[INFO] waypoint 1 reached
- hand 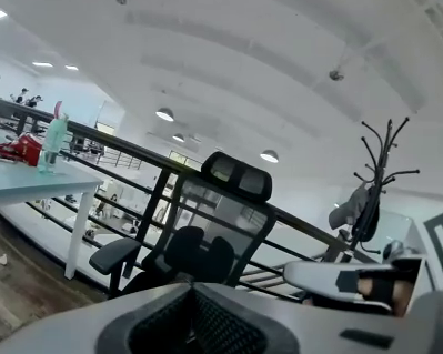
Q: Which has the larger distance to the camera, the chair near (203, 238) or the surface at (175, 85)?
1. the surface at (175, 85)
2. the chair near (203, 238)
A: 1
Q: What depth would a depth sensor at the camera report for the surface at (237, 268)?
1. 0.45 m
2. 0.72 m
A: 2
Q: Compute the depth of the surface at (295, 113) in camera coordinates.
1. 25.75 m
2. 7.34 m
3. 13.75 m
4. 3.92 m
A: 4
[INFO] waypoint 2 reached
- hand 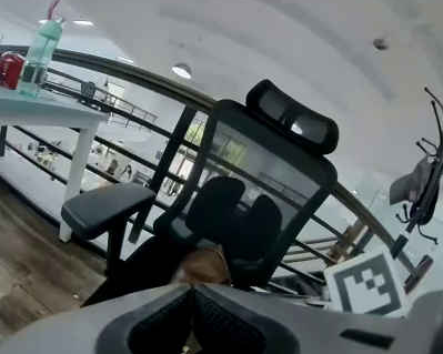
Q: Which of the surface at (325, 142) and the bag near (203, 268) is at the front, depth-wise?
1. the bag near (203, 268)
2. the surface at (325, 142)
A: 1
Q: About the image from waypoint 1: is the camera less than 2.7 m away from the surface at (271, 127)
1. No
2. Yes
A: 1
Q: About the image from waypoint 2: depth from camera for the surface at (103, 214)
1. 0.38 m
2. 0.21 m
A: 2
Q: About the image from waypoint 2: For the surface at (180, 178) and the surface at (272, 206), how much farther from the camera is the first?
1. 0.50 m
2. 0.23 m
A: 2
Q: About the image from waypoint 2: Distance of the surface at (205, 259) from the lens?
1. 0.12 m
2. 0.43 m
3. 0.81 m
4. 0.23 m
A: 2
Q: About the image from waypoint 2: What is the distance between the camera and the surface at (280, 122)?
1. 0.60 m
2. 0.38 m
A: 1
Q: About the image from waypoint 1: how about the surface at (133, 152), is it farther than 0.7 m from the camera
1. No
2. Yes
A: 2
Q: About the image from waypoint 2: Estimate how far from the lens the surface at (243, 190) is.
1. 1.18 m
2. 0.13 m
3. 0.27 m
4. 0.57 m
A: 4
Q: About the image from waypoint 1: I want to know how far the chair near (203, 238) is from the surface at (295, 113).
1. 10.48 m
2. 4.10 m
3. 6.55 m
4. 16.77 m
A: 2
